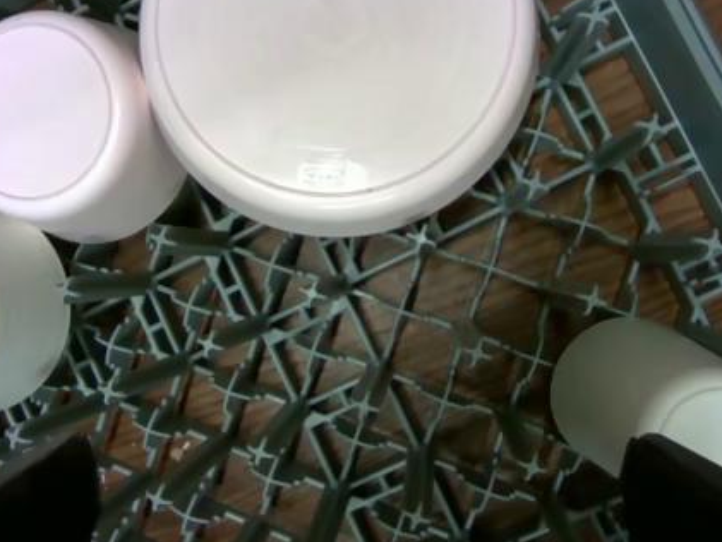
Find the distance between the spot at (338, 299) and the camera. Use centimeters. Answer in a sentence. The spot at (338, 299) is at a depth of 31.9 cm.
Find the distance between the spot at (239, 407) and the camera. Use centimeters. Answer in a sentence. The spot at (239, 407) is at a depth of 33.2 cm.
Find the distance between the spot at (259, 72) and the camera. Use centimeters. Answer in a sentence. The spot at (259, 72) is at a depth of 23.4 cm.
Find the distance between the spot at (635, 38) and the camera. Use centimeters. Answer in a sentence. The spot at (635, 38) is at a depth of 29.0 cm.
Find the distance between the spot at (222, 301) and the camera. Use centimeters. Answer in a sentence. The spot at (222, 301) is at a depth of 33.2 cm.
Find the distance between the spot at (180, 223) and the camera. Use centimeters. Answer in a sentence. The spot at (180, 223) is at a depth of 33.4 cm.
